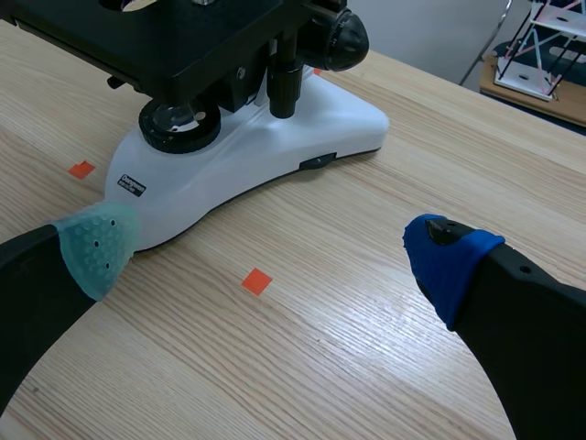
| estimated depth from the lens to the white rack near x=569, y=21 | 106cm |
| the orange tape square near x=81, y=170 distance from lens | 36cm |
